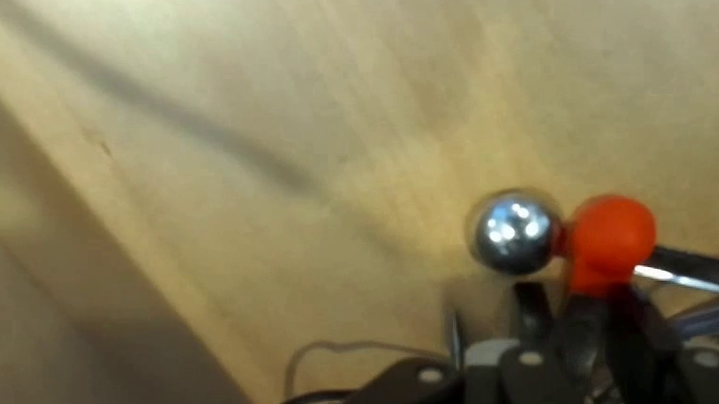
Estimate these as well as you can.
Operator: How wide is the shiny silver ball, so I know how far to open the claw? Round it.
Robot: 2 cm
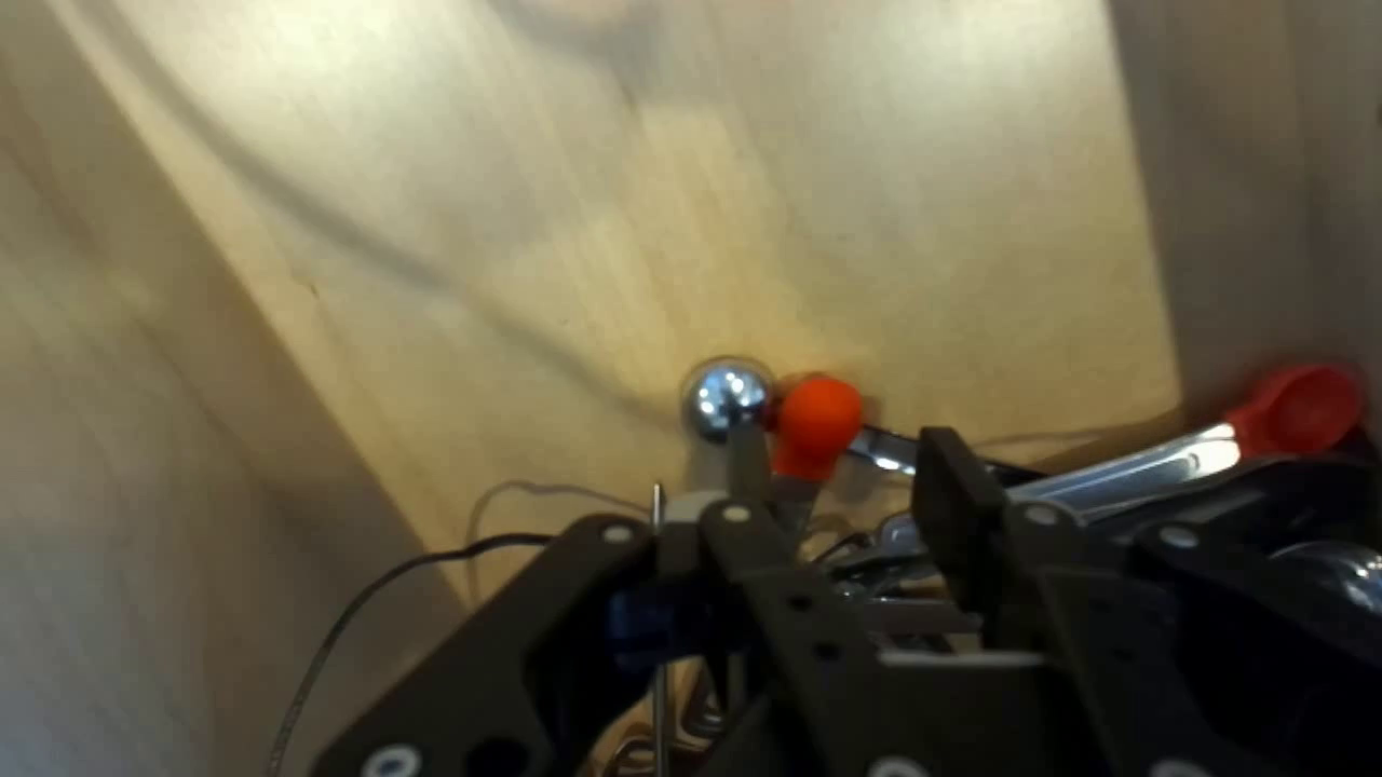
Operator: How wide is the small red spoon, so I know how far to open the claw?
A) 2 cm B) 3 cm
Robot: A) 2 cm
